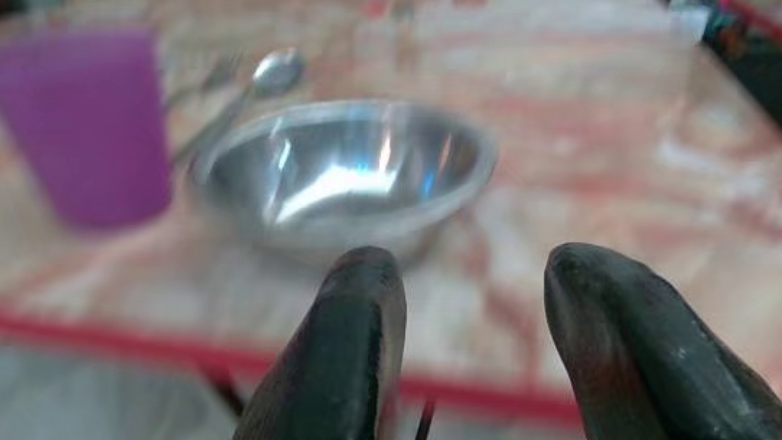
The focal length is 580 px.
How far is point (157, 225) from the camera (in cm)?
28.2
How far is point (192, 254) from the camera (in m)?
0.258
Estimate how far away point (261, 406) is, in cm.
6.2
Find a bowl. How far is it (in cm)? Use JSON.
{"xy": [338, 173], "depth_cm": 28.2}
